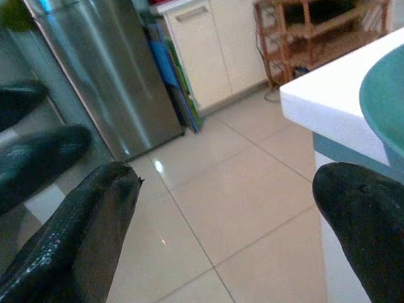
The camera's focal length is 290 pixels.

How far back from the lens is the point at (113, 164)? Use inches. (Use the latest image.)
3.7 inches
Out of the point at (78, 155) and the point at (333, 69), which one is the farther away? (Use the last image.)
the point at (333, 69)
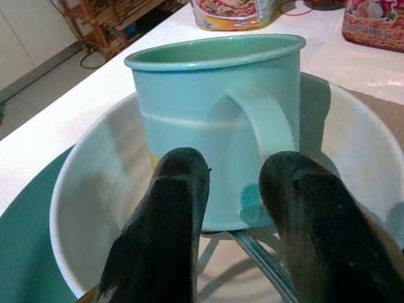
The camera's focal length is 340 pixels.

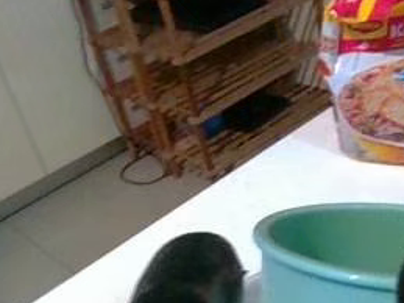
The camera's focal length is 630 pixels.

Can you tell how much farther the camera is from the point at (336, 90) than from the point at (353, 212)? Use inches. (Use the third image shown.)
7.9 inches
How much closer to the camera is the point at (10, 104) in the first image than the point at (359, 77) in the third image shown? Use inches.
8.6 inches
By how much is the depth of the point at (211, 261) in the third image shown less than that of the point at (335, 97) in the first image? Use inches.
5.9 inches
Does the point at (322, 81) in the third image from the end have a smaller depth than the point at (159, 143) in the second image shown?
no
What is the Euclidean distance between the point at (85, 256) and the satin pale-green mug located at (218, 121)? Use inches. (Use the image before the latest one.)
3.1 inches
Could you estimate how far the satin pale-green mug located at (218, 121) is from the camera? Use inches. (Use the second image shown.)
5.4 inches
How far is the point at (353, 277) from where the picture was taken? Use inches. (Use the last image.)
5.6 inches
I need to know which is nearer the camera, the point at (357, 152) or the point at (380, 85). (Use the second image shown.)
the point at (357, 152)
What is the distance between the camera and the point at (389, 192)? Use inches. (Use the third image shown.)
15.1 inches
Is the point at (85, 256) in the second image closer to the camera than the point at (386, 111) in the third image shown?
yes
